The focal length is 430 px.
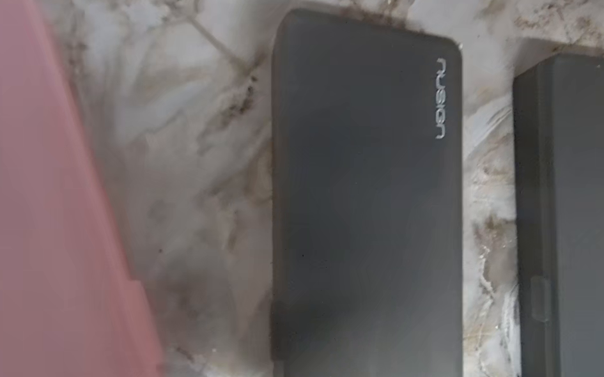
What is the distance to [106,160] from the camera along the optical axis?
0.155 meters

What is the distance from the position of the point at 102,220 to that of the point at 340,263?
2.80 inches

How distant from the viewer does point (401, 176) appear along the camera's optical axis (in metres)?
0.148

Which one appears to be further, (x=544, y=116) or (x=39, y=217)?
(x=544, y=116)

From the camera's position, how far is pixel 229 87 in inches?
6.50

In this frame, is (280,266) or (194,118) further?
(194,118)

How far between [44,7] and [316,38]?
82 mm

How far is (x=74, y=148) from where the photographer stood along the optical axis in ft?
0.456

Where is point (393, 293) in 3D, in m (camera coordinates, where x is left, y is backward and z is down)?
(-0.032, -0.144, 0.035)

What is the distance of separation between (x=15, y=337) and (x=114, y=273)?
0.027 meters

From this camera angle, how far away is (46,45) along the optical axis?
145 millimetres

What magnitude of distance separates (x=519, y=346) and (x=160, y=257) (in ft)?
0.517

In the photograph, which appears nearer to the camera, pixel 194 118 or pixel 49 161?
pixel 49 161

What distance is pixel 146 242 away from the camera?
15.5 centimetres

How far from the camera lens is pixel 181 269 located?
15.6 cm

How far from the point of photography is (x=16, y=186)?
13.2 cm

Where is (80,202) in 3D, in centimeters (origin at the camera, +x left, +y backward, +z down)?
(6.0, -13.7, 0.5)

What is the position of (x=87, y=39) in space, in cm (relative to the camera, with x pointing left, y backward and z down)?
(6.5, -15.7, -4.2)

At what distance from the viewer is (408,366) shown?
143 mm

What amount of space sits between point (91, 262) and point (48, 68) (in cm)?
5.3

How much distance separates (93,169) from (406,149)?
0.318ft
